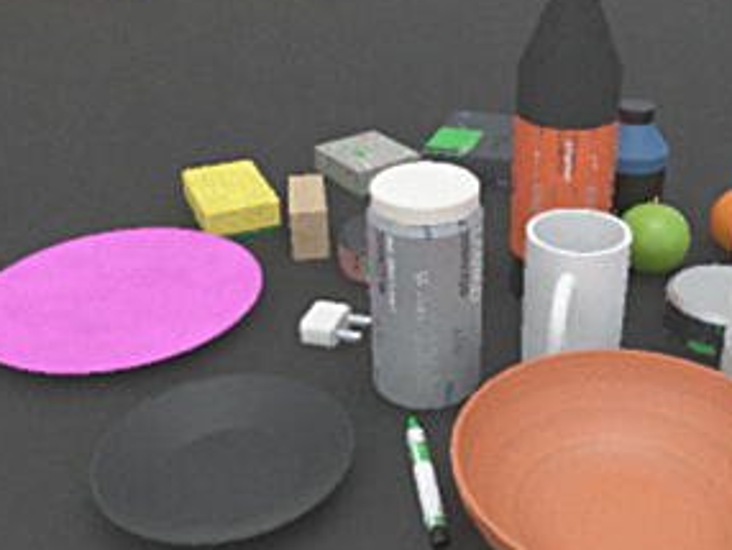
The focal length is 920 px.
Of the pen seen at (428, 489) and the charger seen at (331, 326), the one in front from the camera's view is the pen.
The z-distance from the camera to the bottle seen at (566, 90) is 24.4 inches.
The z-distance from the camera to the surface at (183, 295) is 29.4 inches.
Measured point to point, the charger seen at (331, 326) and the plate seen at (221, 459) are 5.5 inches apart.
From the lens, the surface at (367, 377) is about 25.3 inches away.
A string stretched from the surface at (592, 131) to the pen seen at (428, 489) would measure 10.9 inches.
In camera coordinates, the plate seen at (221, 459) has a depth of 22.5 inches.
The surface at (592, 131) sits 25.0 inches from the camera.
